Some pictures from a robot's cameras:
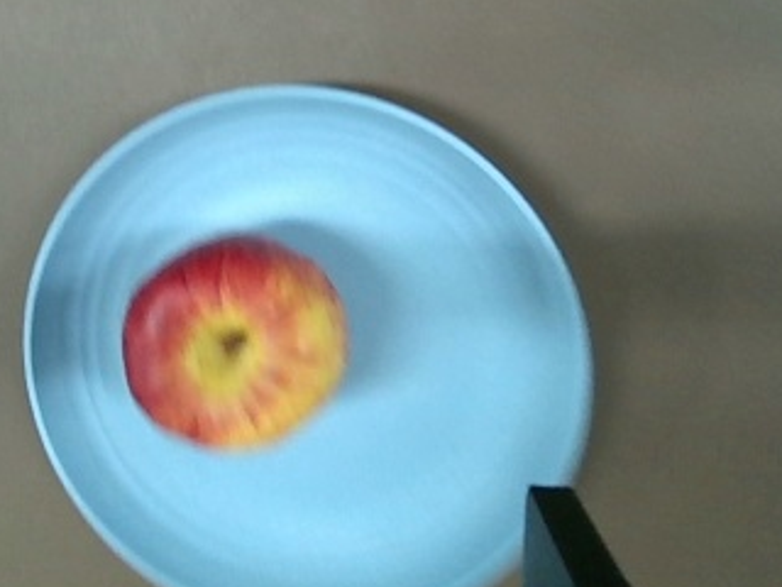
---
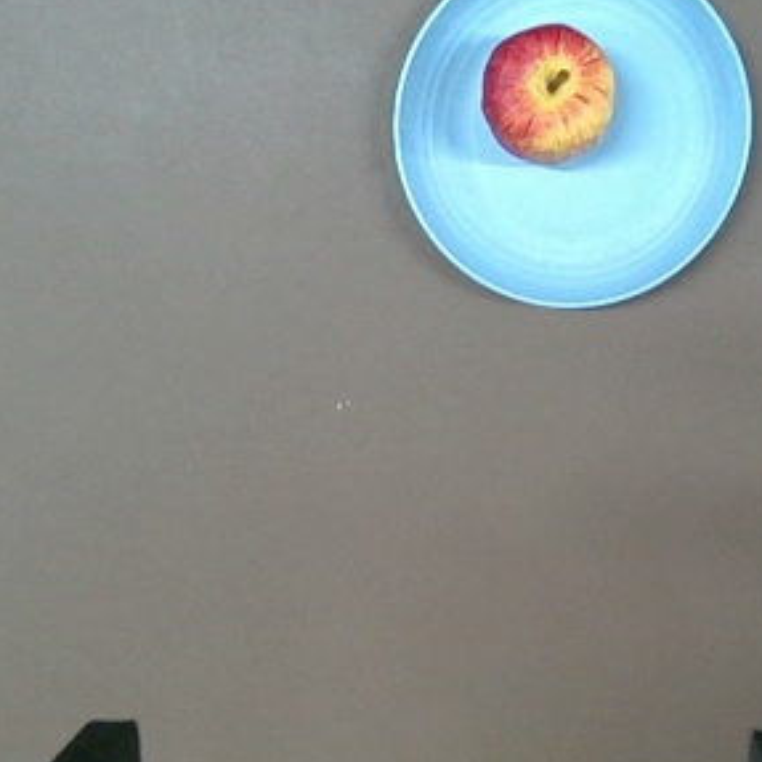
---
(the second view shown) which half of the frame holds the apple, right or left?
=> right
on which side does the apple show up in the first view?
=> left
